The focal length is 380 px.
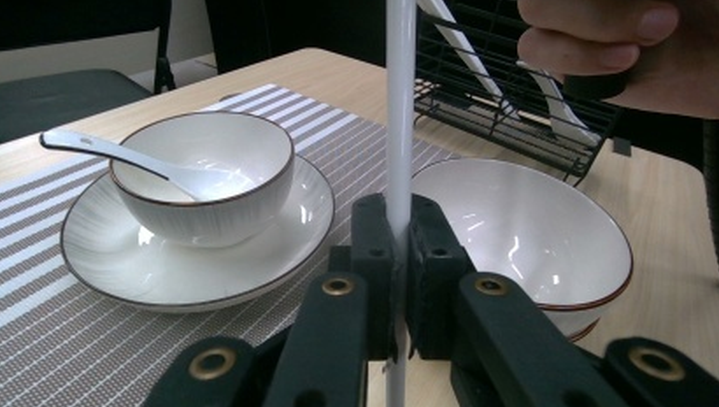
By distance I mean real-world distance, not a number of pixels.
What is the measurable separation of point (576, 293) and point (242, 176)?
0.239m

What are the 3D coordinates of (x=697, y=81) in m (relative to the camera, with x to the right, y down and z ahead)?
(0.150, -0.054, 0.169)

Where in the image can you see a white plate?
[116, 264]

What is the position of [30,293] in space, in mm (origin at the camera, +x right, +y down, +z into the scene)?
(-208, 57, 238)

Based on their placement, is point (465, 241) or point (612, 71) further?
point (465, 241)

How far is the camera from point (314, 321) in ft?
0.203

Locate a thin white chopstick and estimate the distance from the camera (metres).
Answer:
(398,114), 0.086 metres

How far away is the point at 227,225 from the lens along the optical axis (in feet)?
0.735

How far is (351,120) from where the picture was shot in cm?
46.8

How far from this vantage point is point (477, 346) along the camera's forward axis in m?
0.065

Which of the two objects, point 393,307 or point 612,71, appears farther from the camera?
point 612,71

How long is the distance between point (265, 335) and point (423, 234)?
178 millimetres

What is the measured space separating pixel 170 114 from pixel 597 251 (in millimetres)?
437

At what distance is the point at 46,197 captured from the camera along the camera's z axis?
308mm

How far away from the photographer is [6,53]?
3.830 feet

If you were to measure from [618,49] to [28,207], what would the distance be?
15.81 inches

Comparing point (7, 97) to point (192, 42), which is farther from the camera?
point (192, 42)

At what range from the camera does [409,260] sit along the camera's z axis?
8.9cm

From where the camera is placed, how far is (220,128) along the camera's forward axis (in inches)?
11.62
